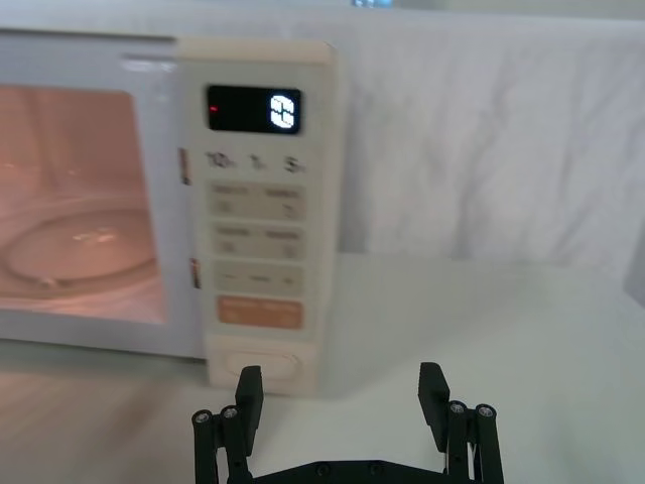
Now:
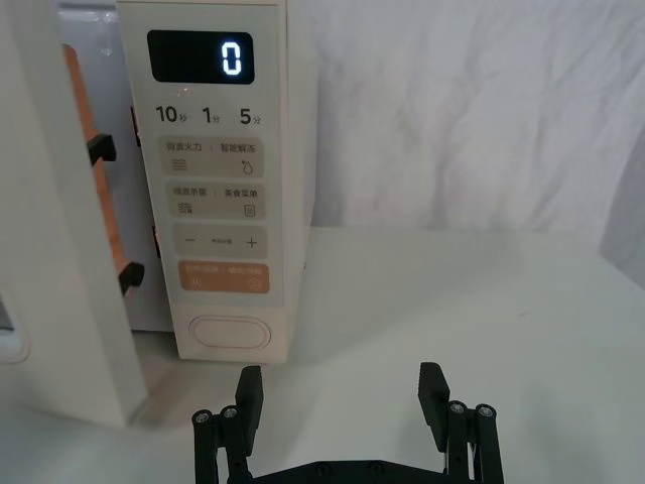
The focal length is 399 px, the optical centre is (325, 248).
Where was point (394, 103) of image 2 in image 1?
[420, 135]
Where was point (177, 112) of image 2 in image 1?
[227, 158]
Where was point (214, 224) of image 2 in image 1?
[253, 262]
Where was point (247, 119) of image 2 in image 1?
[292, 167]
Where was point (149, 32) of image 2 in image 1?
[206, 86]
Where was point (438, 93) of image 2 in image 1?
[465, 127]
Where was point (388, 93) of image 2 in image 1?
[415, 125]
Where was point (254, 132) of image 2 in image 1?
[298, 179]
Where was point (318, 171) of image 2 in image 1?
[343, 199]
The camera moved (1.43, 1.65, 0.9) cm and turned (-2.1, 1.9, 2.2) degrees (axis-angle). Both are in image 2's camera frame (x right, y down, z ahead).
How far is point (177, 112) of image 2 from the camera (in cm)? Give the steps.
Match in image 1: (227, 158)
Lens distortion: small
With the camera's turn undone = (227, 158) rotated by (2.1, -1.9, -2.2) degrees = (208, 146)
Shift in y = 146 - 112 = 34 px
Pixels from centre = 146 - 248 = -102 px
Depth = (focal length * move down - pixels from centre * move ahead) / shift = (399 * 1.65 - (-102) * 0.9) / 34 = (658.35 - (-91.8)) / 34 = 750.15 / 34 = 22.1 cm
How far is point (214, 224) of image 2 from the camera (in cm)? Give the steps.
Match in image 1: (253, 262)
Lens distortion: small
With the camera's turn undone = (253, 262) rotated by (2.1, -1.9, -2.2) degrees = (240, 250)
Shift in x = 240 - 214 = 26 px
Pixels from centre = 240 - 325 = -85 px
Depth = (focal length * move right - pixels from centre * move ahead) / shift = (399 * 1.43 - (-85) * 0.9) / 26 = (570.57 - (-76.5)) / 26 = 647.07 / 26 = 24.9 cm
